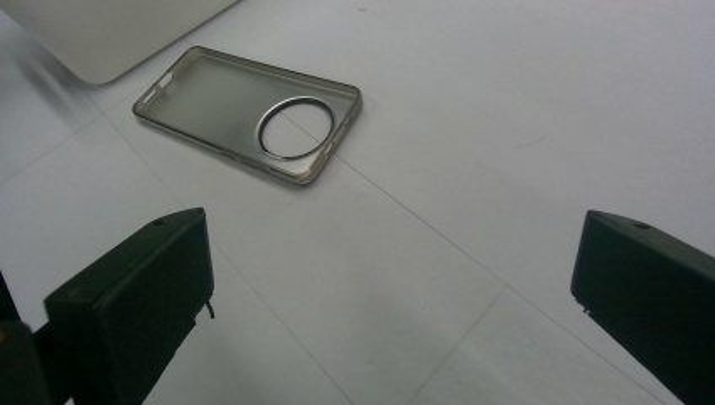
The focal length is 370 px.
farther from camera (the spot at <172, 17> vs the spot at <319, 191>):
spot at <172, 17>
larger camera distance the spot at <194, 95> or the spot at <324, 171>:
spot at <194, 95>
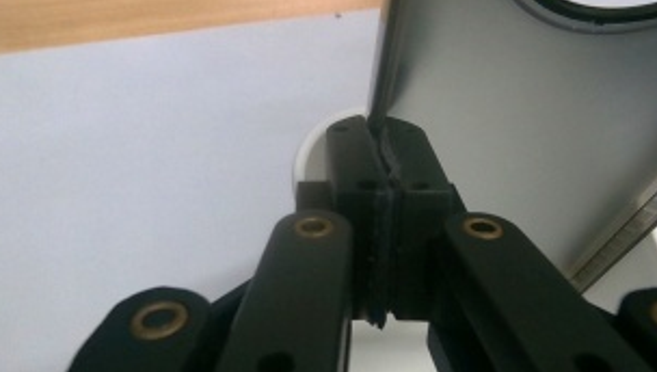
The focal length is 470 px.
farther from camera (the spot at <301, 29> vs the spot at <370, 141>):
spot at <301, 29>
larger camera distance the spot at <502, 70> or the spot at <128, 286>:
spot at <128, 286>
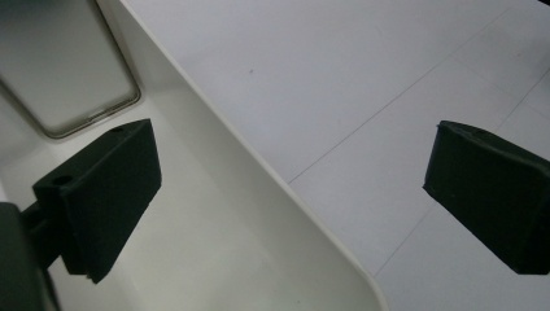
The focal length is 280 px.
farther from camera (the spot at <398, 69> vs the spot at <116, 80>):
spot at <398, 69>
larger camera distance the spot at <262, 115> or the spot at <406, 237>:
spot at <262, 115>
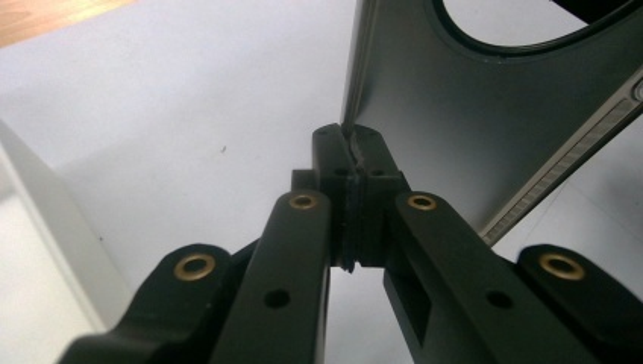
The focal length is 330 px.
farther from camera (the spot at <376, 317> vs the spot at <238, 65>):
spot at <238, 65>
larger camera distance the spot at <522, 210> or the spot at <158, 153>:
spot at <158, 153>
